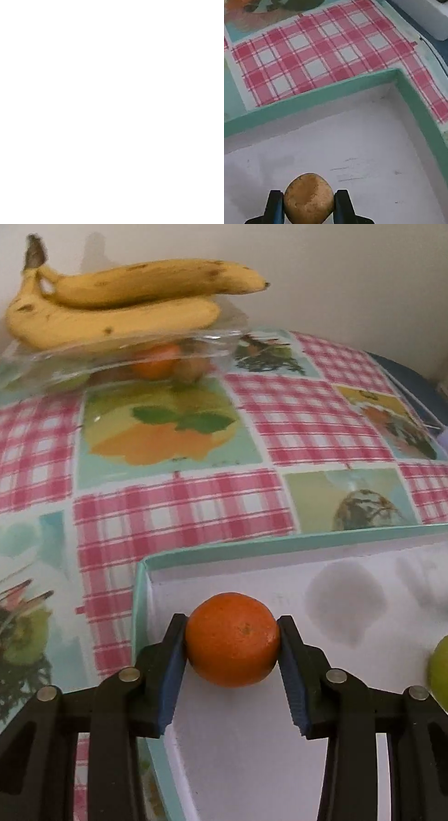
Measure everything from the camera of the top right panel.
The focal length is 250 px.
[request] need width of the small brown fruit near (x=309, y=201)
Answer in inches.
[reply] Around 1.0 in, I'd say.
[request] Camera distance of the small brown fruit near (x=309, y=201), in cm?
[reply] 10.9 cm.
